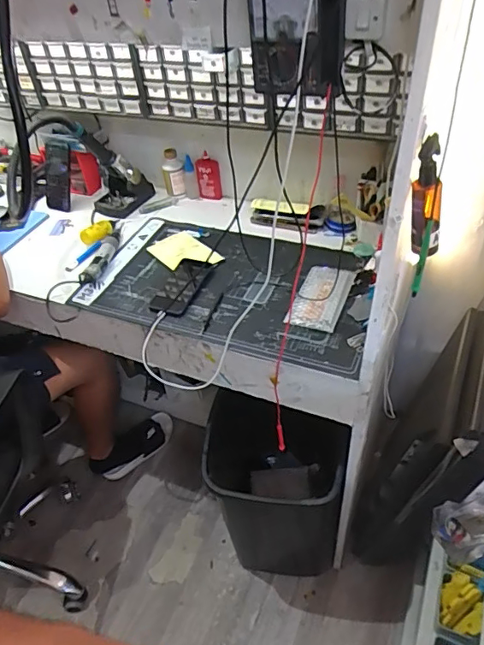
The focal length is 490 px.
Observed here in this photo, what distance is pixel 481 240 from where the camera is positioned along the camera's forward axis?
1.078m

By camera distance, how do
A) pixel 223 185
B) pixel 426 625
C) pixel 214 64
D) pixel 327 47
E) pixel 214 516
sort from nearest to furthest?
1. pixel 327 47
2. pixel 214 64
3. pixel 426 625
4. pixel 223 185
5. pixel 214 516

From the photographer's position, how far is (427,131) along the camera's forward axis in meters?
0.588

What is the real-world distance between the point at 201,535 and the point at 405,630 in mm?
581

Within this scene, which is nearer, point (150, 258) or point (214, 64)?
point (214, 64)

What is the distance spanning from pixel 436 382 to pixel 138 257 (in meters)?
0.788

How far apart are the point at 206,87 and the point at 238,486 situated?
108.8 cm

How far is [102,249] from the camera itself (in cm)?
107.0

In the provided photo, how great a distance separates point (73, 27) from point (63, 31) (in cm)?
1.6

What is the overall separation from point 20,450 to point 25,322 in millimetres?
289

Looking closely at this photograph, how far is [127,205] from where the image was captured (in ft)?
3.897

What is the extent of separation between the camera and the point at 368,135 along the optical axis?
2.898ft

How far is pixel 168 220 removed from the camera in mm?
1169

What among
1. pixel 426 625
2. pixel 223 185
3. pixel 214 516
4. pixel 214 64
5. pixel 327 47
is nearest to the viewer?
pixel 327 47

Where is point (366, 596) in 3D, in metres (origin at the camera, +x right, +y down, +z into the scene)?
(0.326, 0.717, 1.290)

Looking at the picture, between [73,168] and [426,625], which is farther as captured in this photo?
[73,168]

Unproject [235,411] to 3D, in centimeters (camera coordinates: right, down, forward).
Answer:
(-1.9, 26.6, 148.0)

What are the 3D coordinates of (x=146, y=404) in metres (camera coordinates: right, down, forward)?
(-0.319, 0.274, 1.651)

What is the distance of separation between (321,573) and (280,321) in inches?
32.92

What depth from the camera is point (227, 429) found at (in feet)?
4.892

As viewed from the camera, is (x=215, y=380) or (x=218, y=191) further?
(x=218, y=191)

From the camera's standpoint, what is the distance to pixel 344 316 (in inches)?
34.87

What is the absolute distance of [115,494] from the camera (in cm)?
150.6
